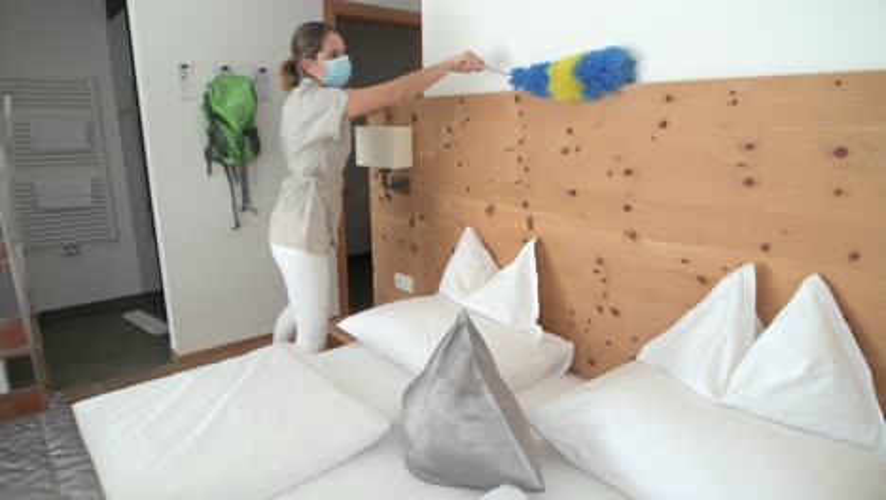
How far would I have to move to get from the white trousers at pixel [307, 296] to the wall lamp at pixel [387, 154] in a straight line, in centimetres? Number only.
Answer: 67.2
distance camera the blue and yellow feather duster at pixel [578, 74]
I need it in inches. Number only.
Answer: 76.2
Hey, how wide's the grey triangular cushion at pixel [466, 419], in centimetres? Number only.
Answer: 38.2
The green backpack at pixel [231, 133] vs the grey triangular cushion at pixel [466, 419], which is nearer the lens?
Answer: grey triangular cushion
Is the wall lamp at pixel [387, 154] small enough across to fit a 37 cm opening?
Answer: yes
